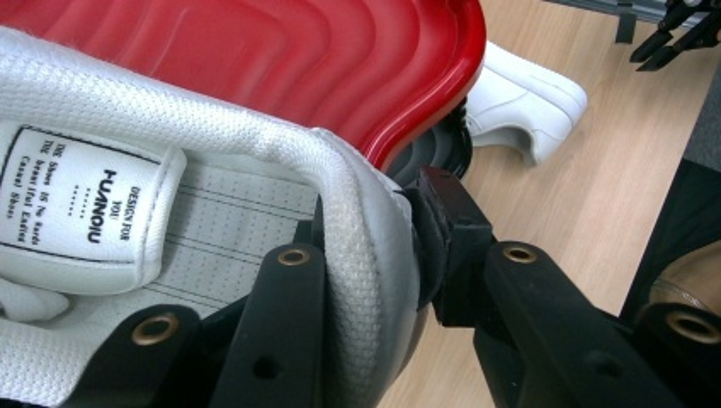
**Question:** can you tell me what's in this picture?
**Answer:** a black gripper is pinching the edge of a white shoe, with a glossy red ridged object and another white shoe behind it on a light wood surface.

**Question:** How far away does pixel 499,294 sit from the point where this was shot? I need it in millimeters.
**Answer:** 69

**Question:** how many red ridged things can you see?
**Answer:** there's just one.

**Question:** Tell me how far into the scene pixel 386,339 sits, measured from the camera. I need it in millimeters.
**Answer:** 75

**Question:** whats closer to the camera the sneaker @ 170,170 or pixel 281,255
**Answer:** pixel 281,255

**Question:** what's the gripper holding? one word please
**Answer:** shoe

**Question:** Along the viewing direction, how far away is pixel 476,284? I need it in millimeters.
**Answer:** 84

